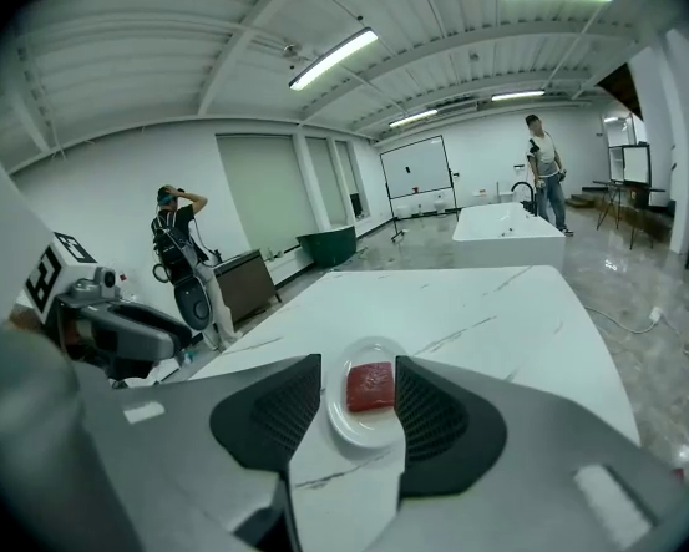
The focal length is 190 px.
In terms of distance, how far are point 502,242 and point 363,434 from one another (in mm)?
1352

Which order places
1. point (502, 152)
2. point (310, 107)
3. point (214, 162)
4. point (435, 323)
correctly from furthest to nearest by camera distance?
point (502, 152) → point (310, 107) → point (214, 162) → point (435, 323)

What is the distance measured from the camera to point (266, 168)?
2942mm

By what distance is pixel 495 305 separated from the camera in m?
0.299

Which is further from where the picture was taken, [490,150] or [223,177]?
[490,150]

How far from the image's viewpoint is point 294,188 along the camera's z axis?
3430mm

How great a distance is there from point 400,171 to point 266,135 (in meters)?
2.600

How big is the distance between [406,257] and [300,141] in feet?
10.101

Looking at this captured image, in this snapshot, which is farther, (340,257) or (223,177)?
(340,257)

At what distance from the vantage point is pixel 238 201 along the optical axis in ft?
8.707

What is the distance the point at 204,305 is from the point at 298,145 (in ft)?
10.917

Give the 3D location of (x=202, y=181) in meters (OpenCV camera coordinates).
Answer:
(-1.907, -1.213, 2.017)

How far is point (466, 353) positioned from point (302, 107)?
4.165m

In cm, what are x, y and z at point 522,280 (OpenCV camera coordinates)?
(39.9, 1.7, 31.9)

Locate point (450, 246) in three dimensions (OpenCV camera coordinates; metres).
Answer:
(1.649, -0.458, 2.637)

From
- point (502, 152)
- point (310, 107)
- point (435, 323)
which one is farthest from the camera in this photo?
point (502, 152)

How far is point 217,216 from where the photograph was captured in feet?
7.329

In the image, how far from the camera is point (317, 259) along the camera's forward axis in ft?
11.070

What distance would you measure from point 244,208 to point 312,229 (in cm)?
140.4

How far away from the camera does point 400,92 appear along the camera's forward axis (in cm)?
267.6

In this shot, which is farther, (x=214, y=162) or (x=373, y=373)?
(x=214, y=162)

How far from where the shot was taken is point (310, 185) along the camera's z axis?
139.18 inches

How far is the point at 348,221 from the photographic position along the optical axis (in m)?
4.543
